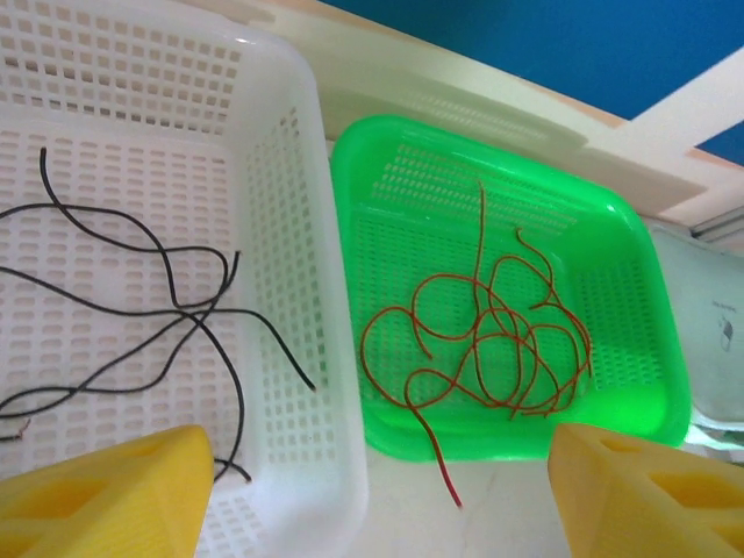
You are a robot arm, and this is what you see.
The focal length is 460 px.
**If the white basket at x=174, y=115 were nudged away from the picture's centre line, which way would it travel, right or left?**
left

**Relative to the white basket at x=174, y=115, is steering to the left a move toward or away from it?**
toward

